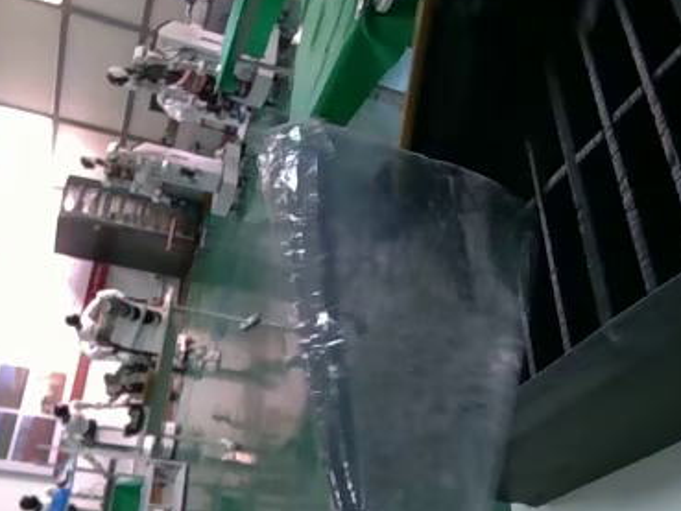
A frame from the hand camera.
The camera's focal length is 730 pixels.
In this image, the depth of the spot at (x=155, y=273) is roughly 8.677 meters.
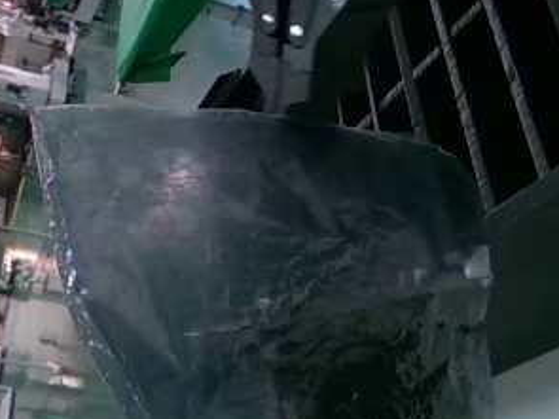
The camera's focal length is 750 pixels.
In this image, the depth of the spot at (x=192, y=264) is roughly 0.198 meters.
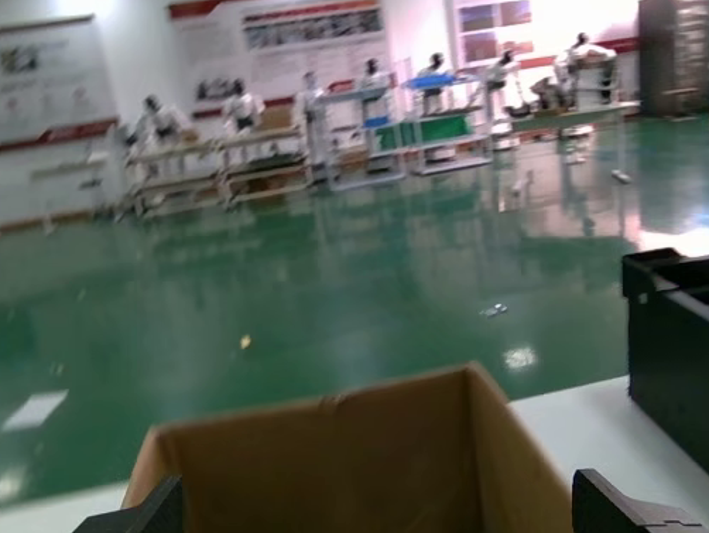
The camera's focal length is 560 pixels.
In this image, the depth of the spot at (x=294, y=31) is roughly 7.284 meters.
